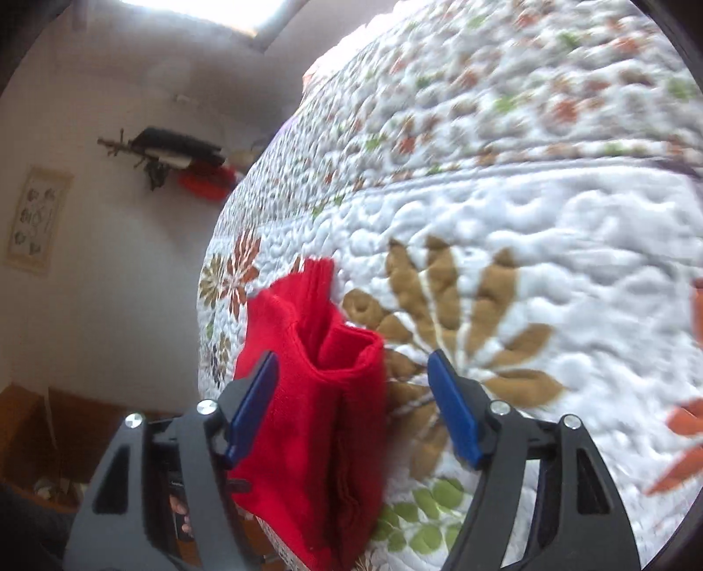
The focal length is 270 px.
Which one is closer up, the wall shelf seen at <175, 149> or the garment seen at <316, 395>?
Answer:
garment
Measure the straight-line distance from the wall shelf seen at <175, 149> to the quilt seen at <527, 219>. (in cm) Number only.
Answer:
217.9
Estimate, in the real 3D scene, the distance from pixel <548, 372> to pixel <488, 195>. (in cm) Number only.
Answer:
8.0
